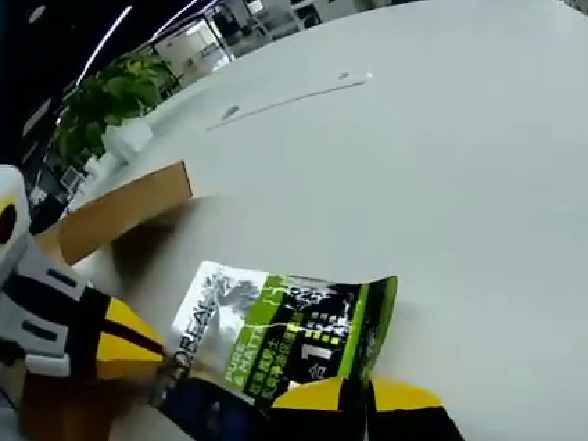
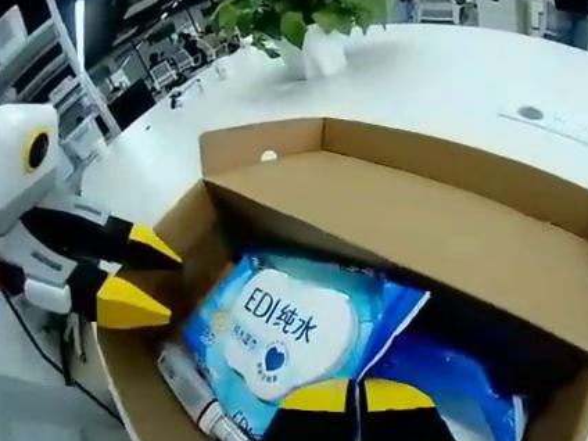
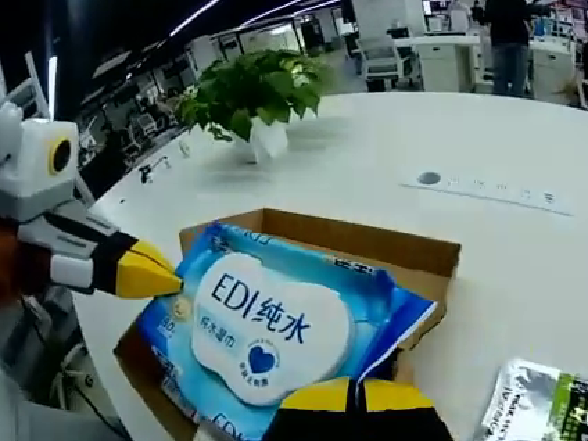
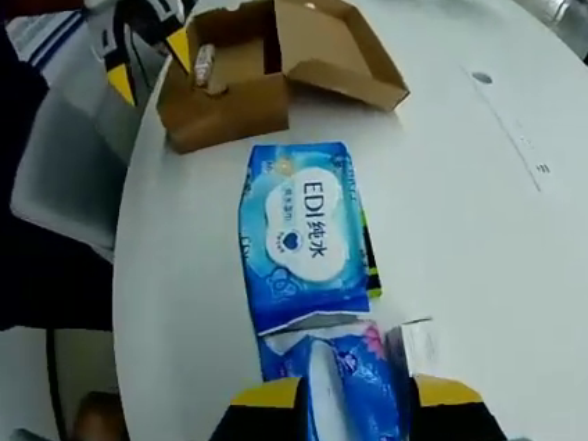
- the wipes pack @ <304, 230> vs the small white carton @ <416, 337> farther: the wipes pack
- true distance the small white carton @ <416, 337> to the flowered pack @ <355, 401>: 6.6 cm
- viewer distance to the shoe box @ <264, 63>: 45.5 cm
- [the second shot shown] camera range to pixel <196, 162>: 52.0 cm
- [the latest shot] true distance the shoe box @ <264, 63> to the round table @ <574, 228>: 55.2 cm
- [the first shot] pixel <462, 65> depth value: 25.4 cm
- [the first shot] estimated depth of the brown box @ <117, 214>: 22.0 cm
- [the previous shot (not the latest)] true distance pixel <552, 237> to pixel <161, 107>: 699.1 cm
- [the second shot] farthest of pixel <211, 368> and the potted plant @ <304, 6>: the potted plant @ <304, 6>
